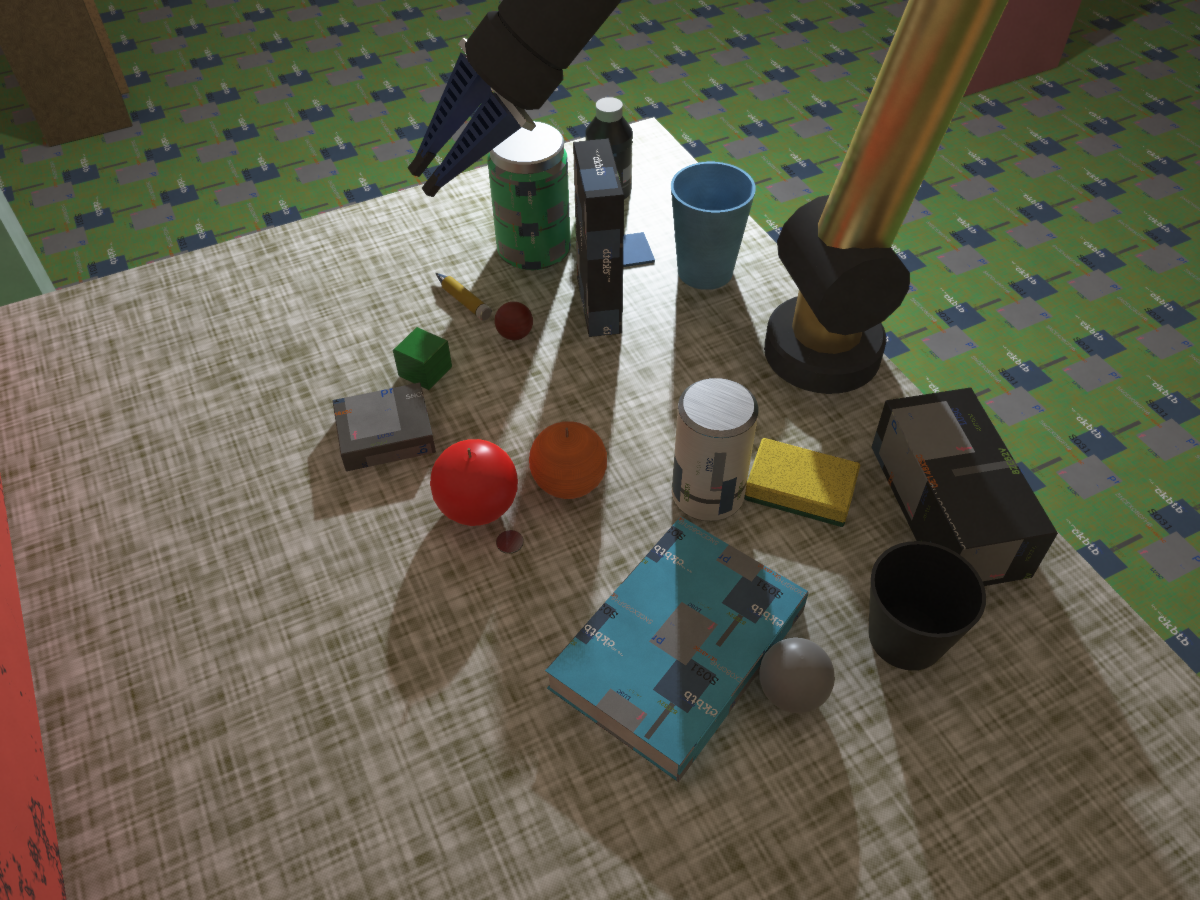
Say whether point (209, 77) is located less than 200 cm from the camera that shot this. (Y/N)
N.
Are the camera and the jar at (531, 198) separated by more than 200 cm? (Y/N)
N.
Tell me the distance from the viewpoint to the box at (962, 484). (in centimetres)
84.9 cm.
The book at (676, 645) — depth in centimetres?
79.5 cm.
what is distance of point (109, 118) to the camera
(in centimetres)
252.3 cm.
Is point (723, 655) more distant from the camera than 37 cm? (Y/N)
Y.
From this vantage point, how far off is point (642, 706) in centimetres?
76.2 cm.
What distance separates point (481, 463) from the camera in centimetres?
86.4 cm.
